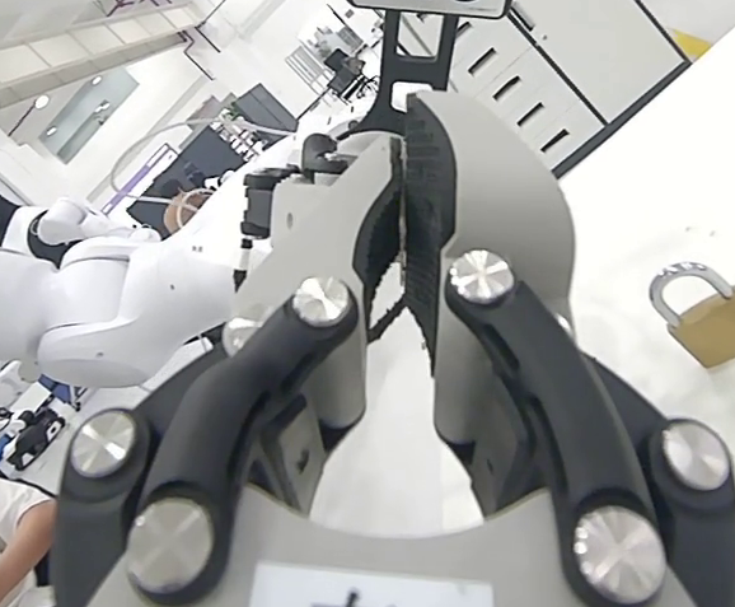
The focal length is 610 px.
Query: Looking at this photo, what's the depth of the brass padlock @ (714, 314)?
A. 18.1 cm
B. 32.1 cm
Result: B. 32.1 cm
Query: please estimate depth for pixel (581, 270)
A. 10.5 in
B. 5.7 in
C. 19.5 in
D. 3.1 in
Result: C. 19.5 in
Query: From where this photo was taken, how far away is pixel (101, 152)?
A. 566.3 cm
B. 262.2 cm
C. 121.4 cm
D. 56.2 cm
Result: A. 566.3 cm
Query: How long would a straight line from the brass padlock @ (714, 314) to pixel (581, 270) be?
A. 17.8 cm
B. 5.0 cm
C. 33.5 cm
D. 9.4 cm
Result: A. 17.8 cm
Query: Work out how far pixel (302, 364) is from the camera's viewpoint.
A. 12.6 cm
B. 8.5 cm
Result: B. 8.5 cm
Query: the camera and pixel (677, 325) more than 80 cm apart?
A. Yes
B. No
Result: B. No
